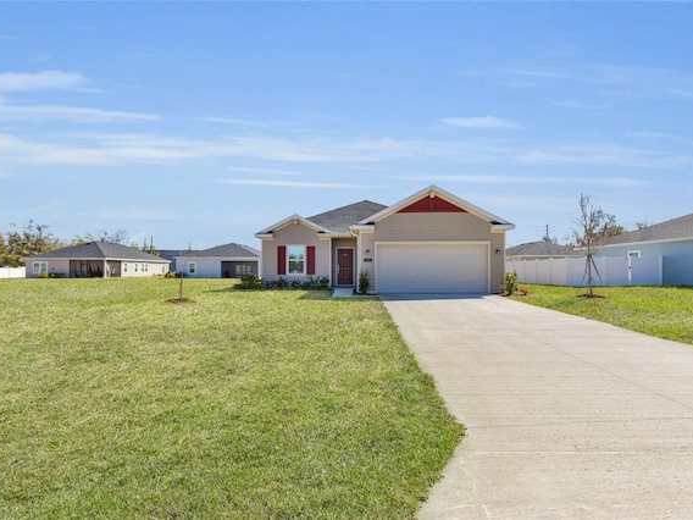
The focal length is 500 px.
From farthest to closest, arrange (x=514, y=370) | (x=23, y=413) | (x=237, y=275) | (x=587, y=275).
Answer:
1. (x=237, y=275)
2. (x=587, y=275)
3. (x=514, y=370)
4. (x=23, y=413)

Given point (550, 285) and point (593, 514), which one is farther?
point (550, 285)

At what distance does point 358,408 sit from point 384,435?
2.67 feet

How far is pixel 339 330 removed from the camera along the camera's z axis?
35.8 ft

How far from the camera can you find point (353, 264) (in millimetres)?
27094

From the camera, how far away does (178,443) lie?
4573 millimetres

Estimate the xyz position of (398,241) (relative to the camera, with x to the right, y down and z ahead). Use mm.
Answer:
(2229, -806, 21526)

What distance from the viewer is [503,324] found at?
12066 millimetres

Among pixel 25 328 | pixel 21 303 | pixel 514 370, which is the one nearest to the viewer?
pixel 514 370

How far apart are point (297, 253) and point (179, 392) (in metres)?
20.6

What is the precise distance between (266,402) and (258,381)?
3.16 ft

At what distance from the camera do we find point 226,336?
1026cm

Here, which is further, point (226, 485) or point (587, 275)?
point (587, 275)

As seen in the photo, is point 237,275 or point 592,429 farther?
point 237,275

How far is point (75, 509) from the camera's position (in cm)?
349

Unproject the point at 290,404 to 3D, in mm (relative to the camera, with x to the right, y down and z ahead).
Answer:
(-610, 1596, 5577)

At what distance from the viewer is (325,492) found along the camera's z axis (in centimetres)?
354

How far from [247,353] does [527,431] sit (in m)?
5.07

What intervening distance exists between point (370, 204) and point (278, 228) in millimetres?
7409

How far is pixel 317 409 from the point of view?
538 centimetres

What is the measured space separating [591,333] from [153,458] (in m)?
9.31

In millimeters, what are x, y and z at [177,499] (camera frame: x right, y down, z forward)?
(-1171, 1665, 3531)

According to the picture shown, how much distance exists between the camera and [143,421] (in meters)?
5.24
